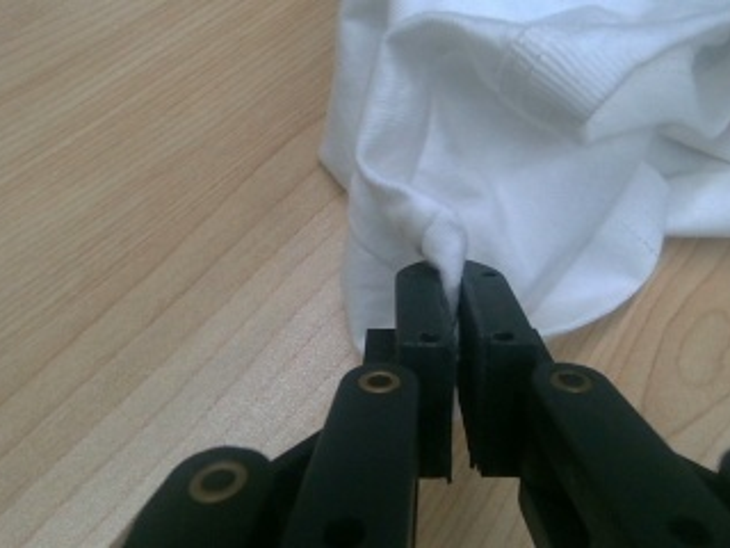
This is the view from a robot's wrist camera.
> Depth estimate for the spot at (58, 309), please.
13.6 centimetres.
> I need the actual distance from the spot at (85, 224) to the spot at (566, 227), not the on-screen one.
13.0 centimetres.
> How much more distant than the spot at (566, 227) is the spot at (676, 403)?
2.1 centimetres.
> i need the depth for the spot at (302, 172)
15.2 centimetres.
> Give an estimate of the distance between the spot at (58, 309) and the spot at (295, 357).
6.5 centimetres.
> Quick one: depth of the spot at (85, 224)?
14.6 centimetres.
